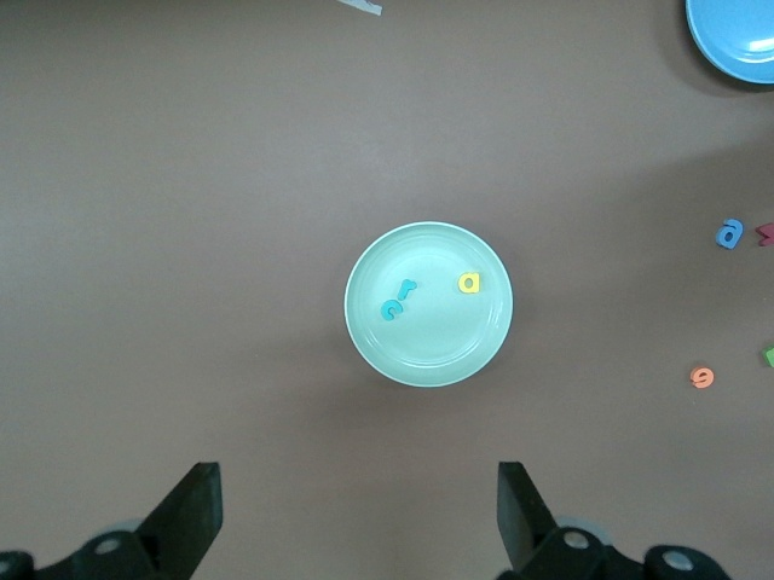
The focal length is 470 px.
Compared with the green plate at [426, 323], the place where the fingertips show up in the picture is lower.
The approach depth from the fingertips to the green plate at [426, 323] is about 41.0 cm.
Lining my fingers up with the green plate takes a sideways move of 5.3 cm right.
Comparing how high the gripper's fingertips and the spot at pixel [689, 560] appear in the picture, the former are higher.
